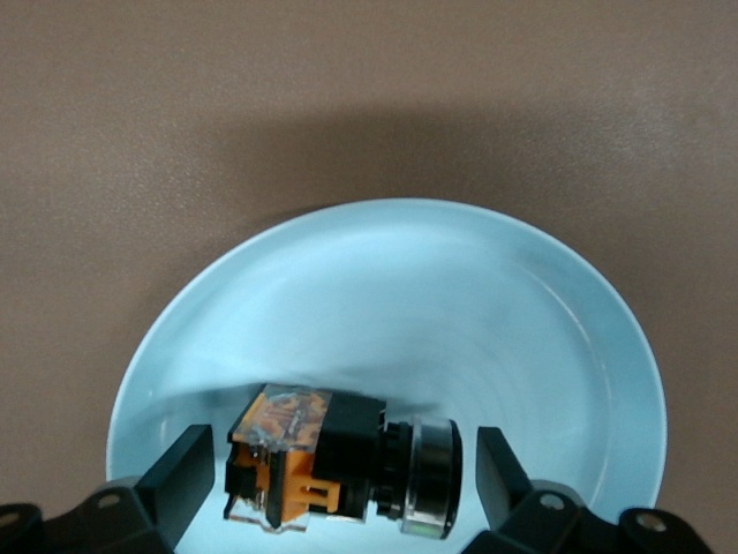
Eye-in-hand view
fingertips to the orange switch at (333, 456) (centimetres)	4.1
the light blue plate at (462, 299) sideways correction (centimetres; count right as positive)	4.0
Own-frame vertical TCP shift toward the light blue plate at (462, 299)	up
